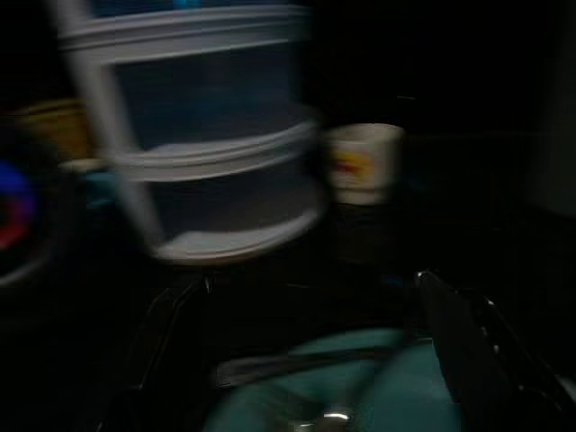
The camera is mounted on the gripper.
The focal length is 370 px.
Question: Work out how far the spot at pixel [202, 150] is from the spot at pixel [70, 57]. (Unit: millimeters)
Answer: 135 millimetres

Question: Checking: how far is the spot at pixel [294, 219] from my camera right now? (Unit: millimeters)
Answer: 403 millimetres

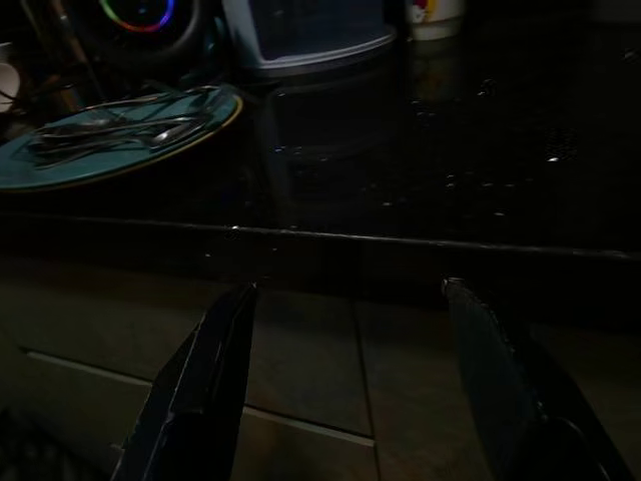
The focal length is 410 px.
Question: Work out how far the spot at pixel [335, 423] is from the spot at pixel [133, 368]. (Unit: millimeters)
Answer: 237 millimetres

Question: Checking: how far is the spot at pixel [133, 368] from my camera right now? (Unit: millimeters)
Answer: 449 millimetres

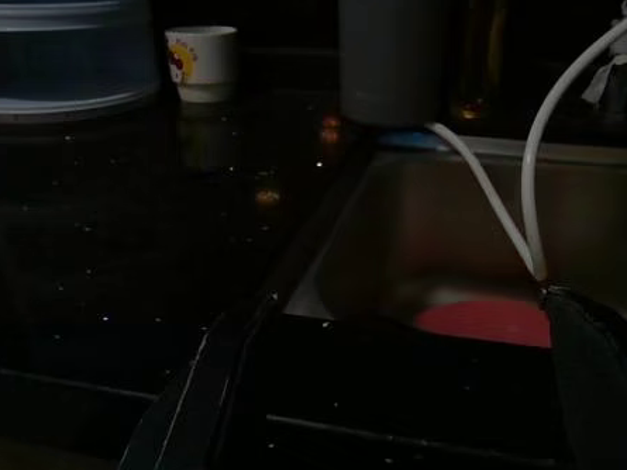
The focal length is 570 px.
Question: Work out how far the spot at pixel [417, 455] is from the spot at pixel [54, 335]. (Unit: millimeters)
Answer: 176 millimetres

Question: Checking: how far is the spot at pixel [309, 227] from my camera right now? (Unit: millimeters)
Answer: 407 millimetres

